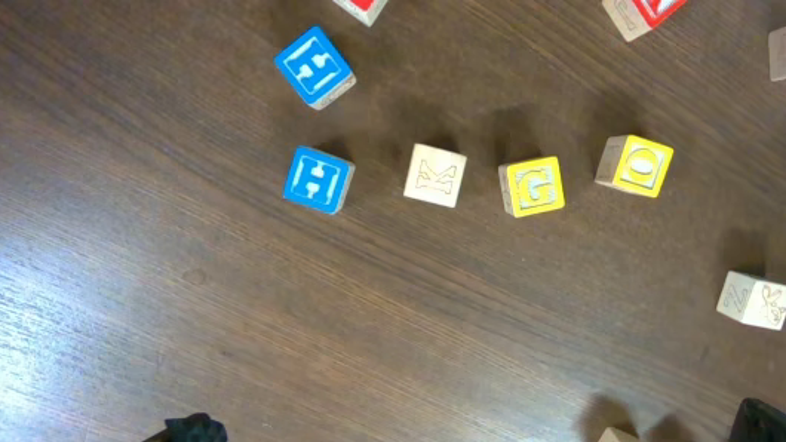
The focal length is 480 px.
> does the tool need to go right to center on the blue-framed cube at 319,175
No.
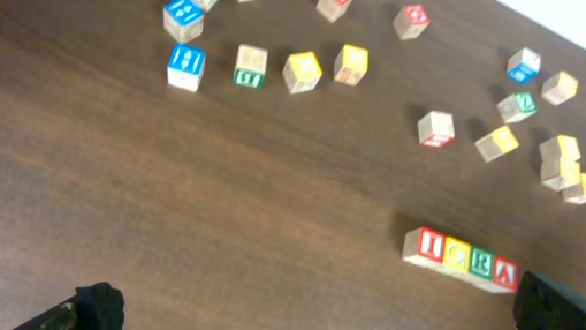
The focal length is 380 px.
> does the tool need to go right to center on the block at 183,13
No.
